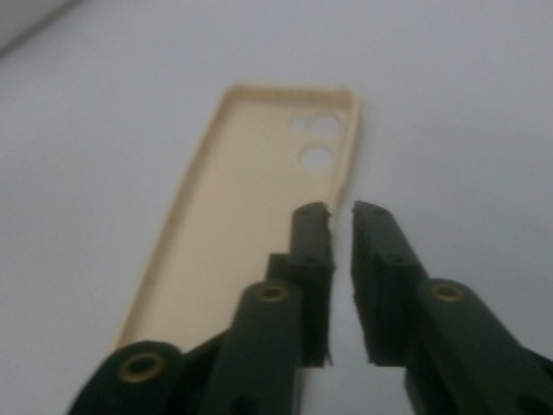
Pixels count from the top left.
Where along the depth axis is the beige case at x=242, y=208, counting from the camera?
19.2 cm
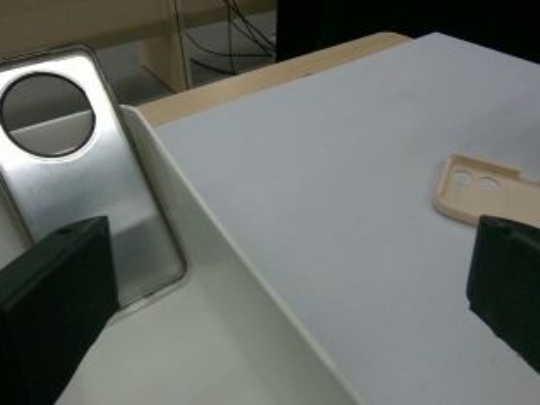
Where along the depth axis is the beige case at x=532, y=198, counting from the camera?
32.2 cm
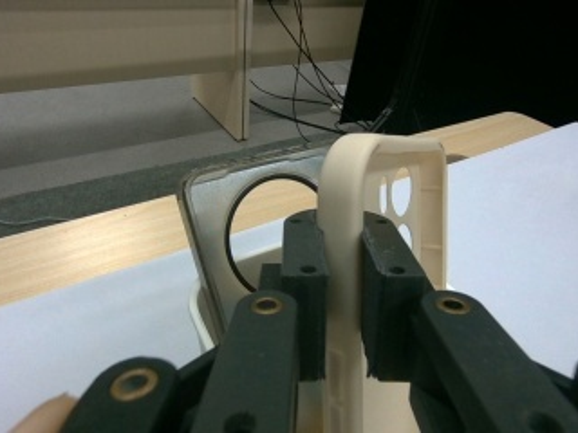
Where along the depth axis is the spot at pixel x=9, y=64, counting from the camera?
123.5 cm
